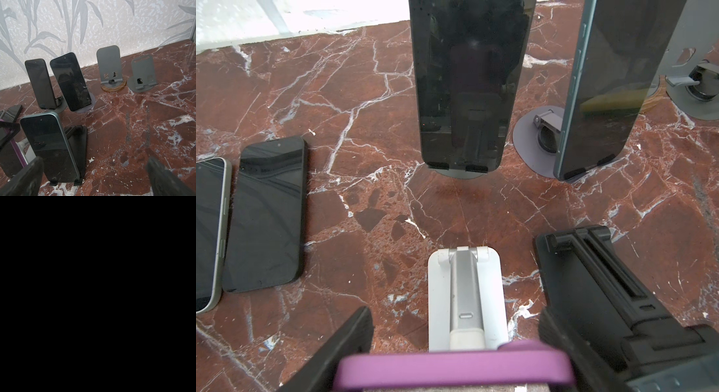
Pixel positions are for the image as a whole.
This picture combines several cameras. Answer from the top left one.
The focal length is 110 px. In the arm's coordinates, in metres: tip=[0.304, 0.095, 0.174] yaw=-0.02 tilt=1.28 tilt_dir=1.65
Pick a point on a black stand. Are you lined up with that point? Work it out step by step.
Black stand: at (78, 143)
Going straight down, the gripper lands at: (119, 192)
Error right in the picture ≈ -0.086 m
Error up in the picture ≈ 0.094 m
Picture right, in the arm's axes = (cos(yaw), sin(yaw)) = (cos(-0.02), sin(-0.02)) = (1.000, -0.020)
Picture up, in the arm's axes = (-sin(yaw), cos(yaw)) = (0.020, 1.000)
Move = error right × picture right + error up × picture up = -0.086 × (1.000, -0.020) + 0.094 × (0.020, 1.000) = (-0.084, 0.096) m
New position = tip + move = (0.304, 0.095) + (-0.084, 0.096) = (0.220, 0.191) m
Length of the move = √((-0.084)² + 0.096²) = 0.128 m
Lined up (within 0.02 m)? 0.128 ≥ 0.02, so no
